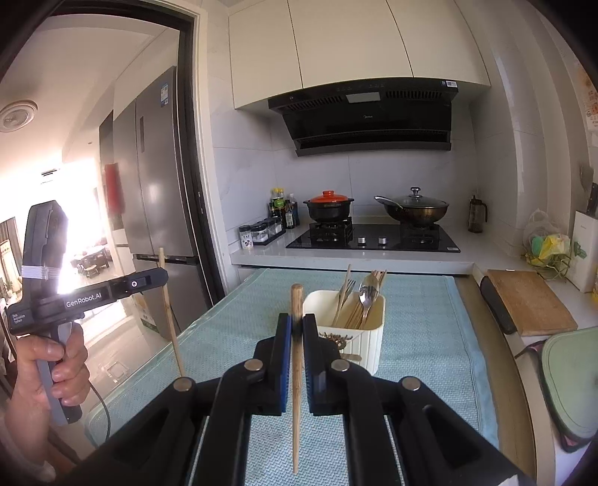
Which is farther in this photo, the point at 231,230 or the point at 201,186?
the point at 231,230

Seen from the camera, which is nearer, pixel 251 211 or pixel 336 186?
pixel 251 211

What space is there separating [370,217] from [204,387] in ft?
4.36

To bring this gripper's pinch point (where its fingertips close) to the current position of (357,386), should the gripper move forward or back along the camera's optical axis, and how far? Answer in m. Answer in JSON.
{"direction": "back", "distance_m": 0.065}

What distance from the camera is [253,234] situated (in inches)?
42.33

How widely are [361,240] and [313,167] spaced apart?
62.9cm

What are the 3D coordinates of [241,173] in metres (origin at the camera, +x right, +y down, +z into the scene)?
(-0.271, -0.430, 1.081)

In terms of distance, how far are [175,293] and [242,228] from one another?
2.096ft

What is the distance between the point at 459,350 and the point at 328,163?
3.837 feet

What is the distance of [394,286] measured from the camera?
2.257 feet

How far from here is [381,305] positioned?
416mm

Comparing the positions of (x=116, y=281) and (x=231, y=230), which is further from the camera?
(x=231, y=230)

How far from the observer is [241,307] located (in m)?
0.69

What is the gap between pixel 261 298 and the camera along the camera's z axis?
2.413 ft

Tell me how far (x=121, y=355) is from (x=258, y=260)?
1.74m

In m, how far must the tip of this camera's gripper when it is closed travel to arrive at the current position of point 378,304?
0.34

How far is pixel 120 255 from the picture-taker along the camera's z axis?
6.813 feet

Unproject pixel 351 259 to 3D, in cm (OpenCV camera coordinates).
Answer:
(20.2, 0.2, 81.3)

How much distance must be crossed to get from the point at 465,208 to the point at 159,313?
216.9 centimetres

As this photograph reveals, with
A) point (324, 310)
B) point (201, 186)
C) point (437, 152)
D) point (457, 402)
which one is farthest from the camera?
point (437, 152)

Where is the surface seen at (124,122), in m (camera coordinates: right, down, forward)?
(-1.133, -0.899, 0.998)

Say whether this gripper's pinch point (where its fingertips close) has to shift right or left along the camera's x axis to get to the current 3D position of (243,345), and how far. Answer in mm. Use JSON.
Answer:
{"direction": "left", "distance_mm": 126}

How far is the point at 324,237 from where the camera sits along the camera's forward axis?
1.06 m

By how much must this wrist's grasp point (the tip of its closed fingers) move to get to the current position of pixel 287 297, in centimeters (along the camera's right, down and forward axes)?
(-2.7, 8.7, 59.1)

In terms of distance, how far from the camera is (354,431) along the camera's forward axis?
0.05 meters

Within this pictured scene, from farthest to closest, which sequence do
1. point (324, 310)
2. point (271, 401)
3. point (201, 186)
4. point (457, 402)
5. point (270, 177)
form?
point (270, 177)
point (201, 186)
point (324, 310)
point (457, 402)
point (271, 401)

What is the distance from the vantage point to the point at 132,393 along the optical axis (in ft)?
1.15
